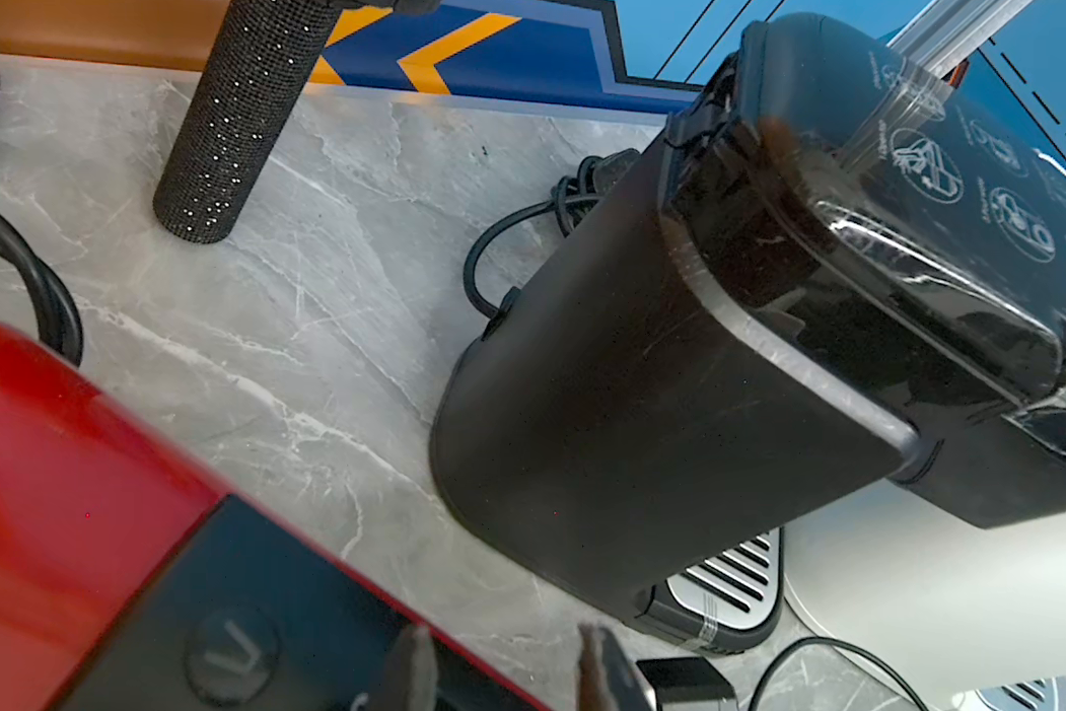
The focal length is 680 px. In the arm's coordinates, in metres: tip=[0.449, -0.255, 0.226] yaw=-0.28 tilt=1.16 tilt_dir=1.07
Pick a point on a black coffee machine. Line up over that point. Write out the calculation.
Black coffee machine: at (845, 299)
Spot straight below the gripper: (487, 673)
Gap right in the picture ≈ 0.099 m
Gap up in the picture ≈ 0.088 m
Picture right, in the arm's axes = (cos(yaw), sin(yaw)) = (cos(-0.28), sin(-0.28)) = (0.961, -0.276)
Picture up, in the arm's axes = (-sin(yaw), cos(yaw)) = (0.276, 0.961)
Move = gap right × picture right + gap up × picture up = 0.099 × (0.961, -0.276) + 0.088 × (0.276, 0.961) = (0.119, 0.057) m
New position = tip + move = (0.449, -0.255) + (0.119, 0.057) = (0.568, -0.198) m
Length of the move = √(0.119² + 0.057²) = 0.132 m
Lined up to begin with (within 0.02 m)? 0.132 ≥ 0.02, so no
